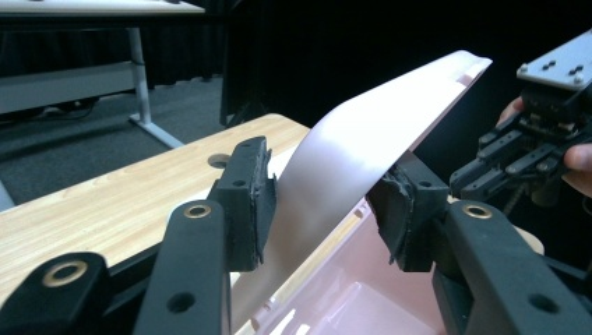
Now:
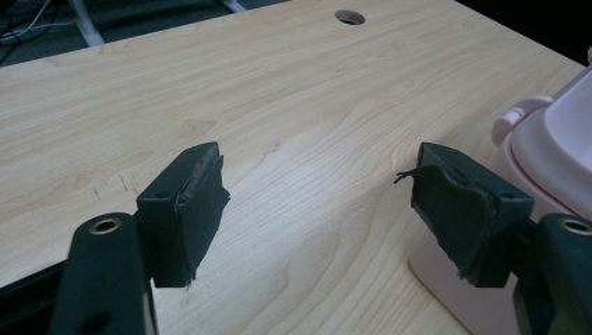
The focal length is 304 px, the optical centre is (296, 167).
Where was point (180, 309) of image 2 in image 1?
out of view
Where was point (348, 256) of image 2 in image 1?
out of view
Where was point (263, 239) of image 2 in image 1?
out of view
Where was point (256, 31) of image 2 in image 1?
[127, 189]
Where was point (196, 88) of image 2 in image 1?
hidden
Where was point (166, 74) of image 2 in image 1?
[16, 256]
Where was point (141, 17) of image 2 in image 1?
[47, 145]
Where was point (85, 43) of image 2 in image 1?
out of view
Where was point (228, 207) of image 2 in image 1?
out of view
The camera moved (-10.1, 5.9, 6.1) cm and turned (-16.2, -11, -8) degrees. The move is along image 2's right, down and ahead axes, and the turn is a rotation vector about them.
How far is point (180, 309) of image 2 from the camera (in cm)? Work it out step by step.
In image 1: out of view, so can't triangulate
Estimated depth ≈ 19.7 cm
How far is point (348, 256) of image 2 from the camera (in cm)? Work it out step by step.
In image 1: out of view, so can't triangulate
Estimated depth ≈ 23.4 cm
